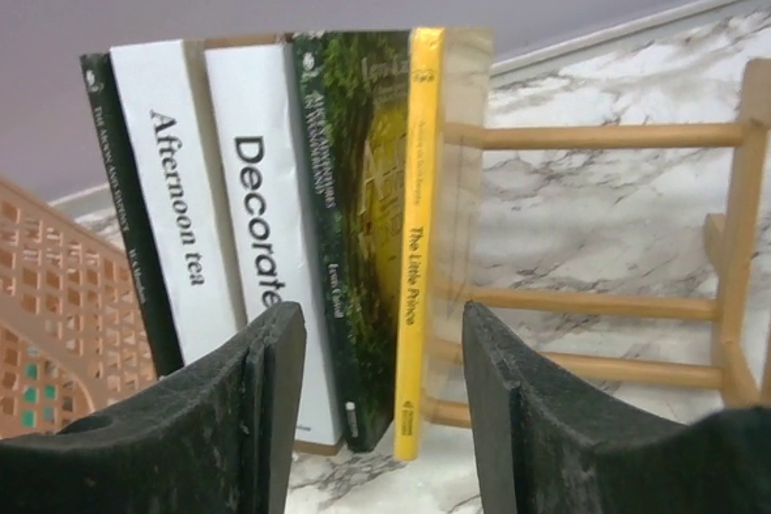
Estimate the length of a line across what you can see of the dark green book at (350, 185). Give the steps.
Real size ~ 21.1 cm
Opposite edges: (350, 32), (350, 447)
Apparent size = 447 - 32 = 415 px
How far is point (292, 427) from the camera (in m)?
0.130
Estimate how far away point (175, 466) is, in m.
0.066
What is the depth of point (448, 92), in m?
0.245
